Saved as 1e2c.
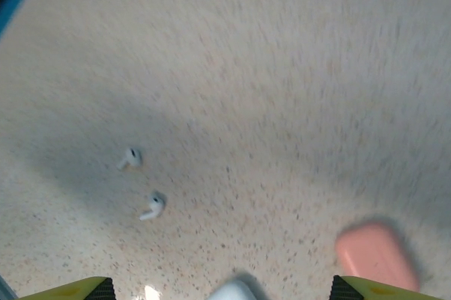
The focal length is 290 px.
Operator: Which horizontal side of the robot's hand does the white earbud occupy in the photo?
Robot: left
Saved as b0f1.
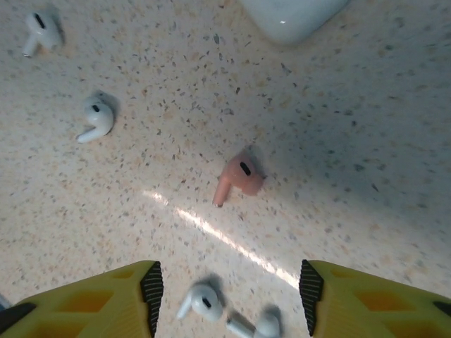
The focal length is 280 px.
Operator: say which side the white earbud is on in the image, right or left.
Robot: left
